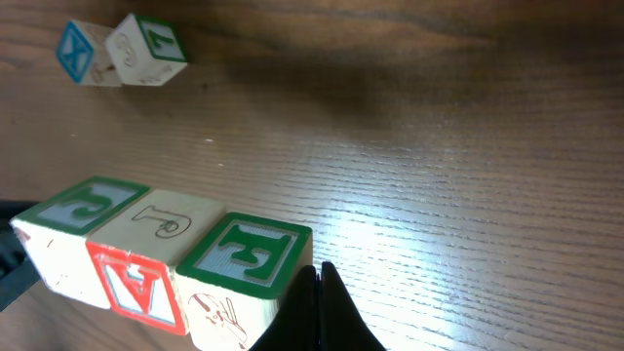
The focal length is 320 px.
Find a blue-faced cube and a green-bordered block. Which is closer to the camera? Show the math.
Blue-faced cube: pixel (83, 57), depth ≈ 19.9 cm
Green-bordered block: pixel (55, 227), depth ≈ 9.5 cm
Depths: 9.5 < 19.9
Closer to the camera: green-bordered block
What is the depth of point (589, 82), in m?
0.13
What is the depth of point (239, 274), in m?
0.08
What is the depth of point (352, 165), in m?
0.17
